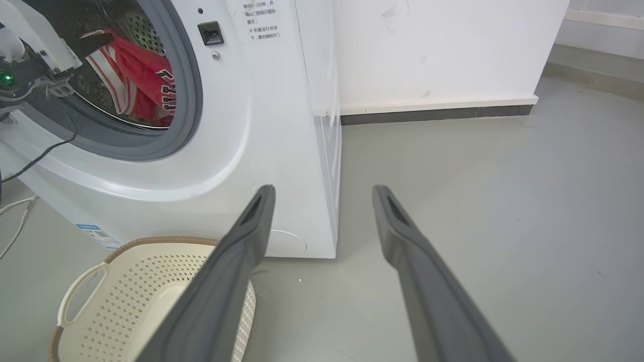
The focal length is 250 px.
What's the camera depth reading for the point at (539, 194), in cm? Leave out the unit. Answer: 62.5
Given the point at (485, 90) and the point at (327, 342), return the one farther from the camera. Answer: point at (485, 90)
What's the depth to the point at (555, 289), in cm? Leave out the unit. Answer: 45.9
Please tell me the depth of the point at (61, 172) as seen from the camera. I need it in cm. Leave out the unit. Answer: 43.0
How far off is the point at (124, 152) from whoever took this picture, in cm? Leave out the unit. Answer: 40.0
